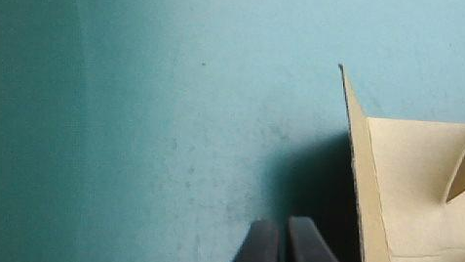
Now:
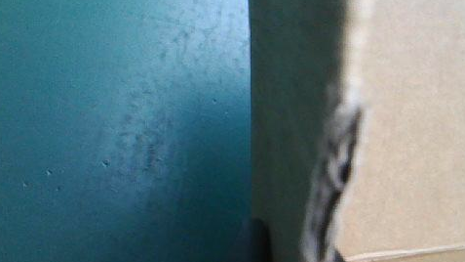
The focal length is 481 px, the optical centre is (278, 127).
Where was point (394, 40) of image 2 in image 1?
out of view
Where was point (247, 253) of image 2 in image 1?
on the gripper
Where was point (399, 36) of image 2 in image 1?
out of view
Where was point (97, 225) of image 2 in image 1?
out of view
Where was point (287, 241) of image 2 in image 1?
on the gripper
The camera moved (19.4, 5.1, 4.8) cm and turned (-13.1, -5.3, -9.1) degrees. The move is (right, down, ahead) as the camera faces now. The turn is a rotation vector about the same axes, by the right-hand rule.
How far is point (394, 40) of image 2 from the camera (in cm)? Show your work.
Match in image 1: out of view, so can't triangulate
Depth by eye ~ 17.3 cm
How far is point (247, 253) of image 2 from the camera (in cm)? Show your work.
Match in image 1: it moves with the camera, so can't triangulate
Depth by eye ~ 9.6 cm
